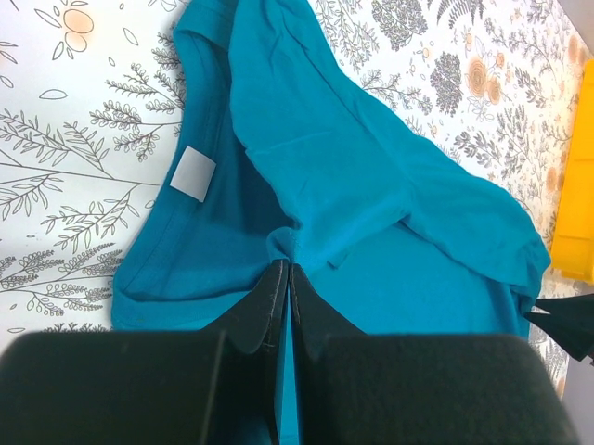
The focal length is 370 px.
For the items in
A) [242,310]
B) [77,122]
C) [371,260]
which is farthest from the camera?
[371,260]

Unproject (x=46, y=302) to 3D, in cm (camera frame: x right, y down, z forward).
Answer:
(-12.3, 3.9, 18.2)

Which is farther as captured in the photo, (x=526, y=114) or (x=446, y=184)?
(x=526, y=114)

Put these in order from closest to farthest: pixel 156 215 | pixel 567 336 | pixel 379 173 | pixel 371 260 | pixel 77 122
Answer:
pixel 77 122
pixel 156 215
pixel 379 173
pixel 371 260
pixel 567 336

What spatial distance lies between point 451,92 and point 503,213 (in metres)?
0.165

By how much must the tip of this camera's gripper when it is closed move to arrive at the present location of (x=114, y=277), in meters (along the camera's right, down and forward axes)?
(-0.093, 0.010, 0.045)

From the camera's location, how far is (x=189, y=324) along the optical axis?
22.2cm

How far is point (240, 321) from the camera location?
85mm

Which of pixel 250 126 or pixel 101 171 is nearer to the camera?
pixel 101 171

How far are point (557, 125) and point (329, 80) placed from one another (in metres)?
0.469

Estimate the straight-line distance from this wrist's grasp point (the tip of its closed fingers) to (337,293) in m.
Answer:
0.161

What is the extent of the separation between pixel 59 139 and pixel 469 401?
0.673ft

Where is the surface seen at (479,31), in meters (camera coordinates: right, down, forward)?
(0.206, -0.212, 0.391)

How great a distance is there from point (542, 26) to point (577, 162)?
0.219 metres

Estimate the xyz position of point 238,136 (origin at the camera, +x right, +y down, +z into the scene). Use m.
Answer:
(-0.030, -0.054, 0.219)

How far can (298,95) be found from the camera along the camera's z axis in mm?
250

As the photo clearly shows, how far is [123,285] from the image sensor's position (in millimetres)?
198

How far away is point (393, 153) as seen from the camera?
31.6cm

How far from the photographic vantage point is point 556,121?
538 mm

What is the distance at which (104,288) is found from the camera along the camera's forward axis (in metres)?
0.197

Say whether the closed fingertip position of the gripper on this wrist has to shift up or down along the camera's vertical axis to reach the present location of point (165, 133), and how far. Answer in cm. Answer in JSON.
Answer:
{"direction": "up", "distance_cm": 7.1}

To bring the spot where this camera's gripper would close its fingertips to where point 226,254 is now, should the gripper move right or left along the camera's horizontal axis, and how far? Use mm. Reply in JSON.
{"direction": "left", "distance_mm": 39}

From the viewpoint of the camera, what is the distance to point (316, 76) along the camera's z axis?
25.7cm

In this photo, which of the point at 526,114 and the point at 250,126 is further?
the point at 526,114

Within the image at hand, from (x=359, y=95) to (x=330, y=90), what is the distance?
1.19 inches

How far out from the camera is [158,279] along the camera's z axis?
21.0 cm

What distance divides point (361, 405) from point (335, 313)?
0.209 feet
